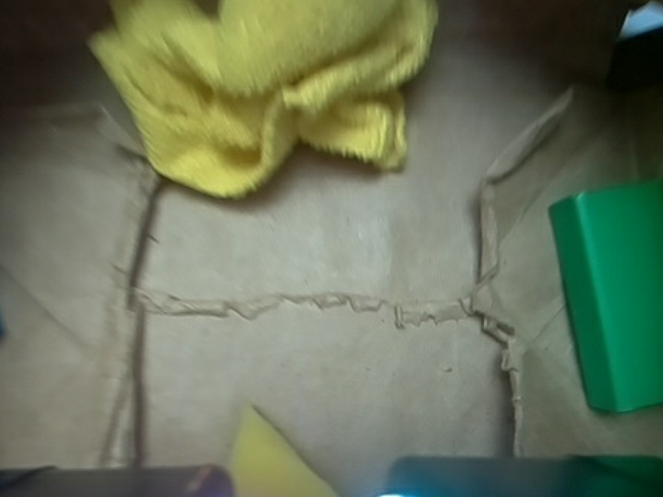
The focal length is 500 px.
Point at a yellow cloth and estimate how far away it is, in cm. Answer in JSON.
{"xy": [281, 62], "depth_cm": 11.3}
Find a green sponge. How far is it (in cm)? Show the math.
Position in the image: (625, 293)
Opposite edges: (604, 188), (651, 407)
Span in pixels = sqrt((651 - 604)^2 + (407 - 188)^2) = 224 px
Real span: about 6.2 cm
Depth = focal length * real span / span in pixels = 500 * 6.2 / 224 = 13.8 cm
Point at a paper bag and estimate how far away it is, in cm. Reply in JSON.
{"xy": [328, 364], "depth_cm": 14.8}
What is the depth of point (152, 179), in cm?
14.6
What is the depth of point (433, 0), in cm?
12.4
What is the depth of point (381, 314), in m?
0.15
